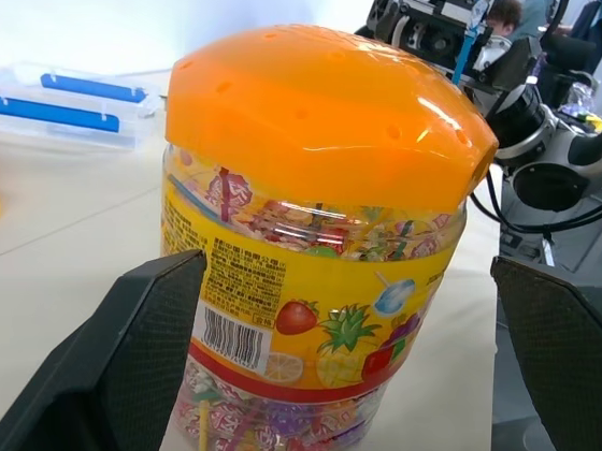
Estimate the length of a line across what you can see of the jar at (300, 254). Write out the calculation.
Physical size ~ 11.3 cm
Endpoints: (163, 199), (429, 306)
Size in the image = sqrt((429 - 163)**2 + (306 - 199)**2) = 287 px
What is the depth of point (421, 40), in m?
0.22
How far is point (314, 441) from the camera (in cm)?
20.0
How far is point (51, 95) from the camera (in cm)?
48.9
